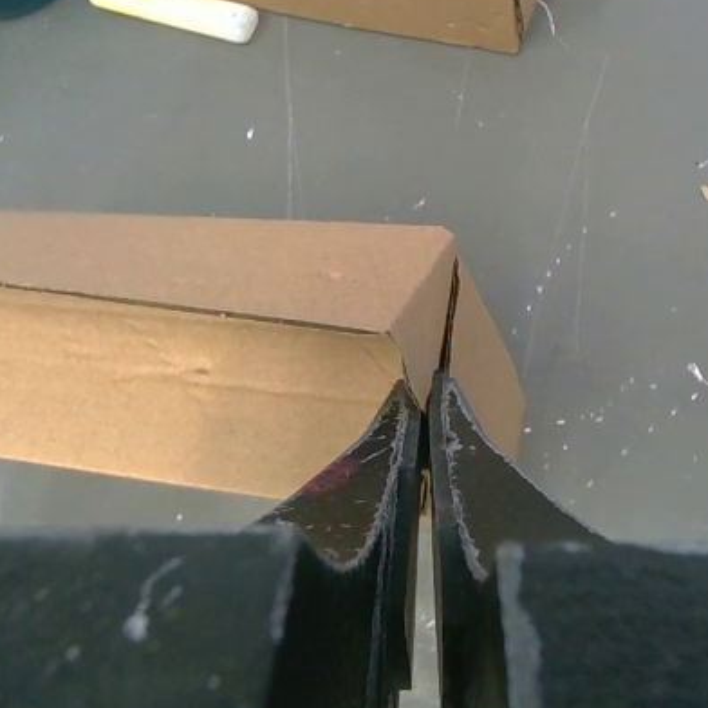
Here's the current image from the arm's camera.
lateral delta fingertips to the box at (195, 353)
5.5 cm left
How far forward of the tool tip is the box at (195, 353), along the tool axis?
about 1.6 cm
left or right of the gripper, the yellow marker at (226, 20)?
left
If the gripper moves 20 cm in the direction it points, is it still short of the yellow marker at (226, 20), or not? (Y/N)
Y
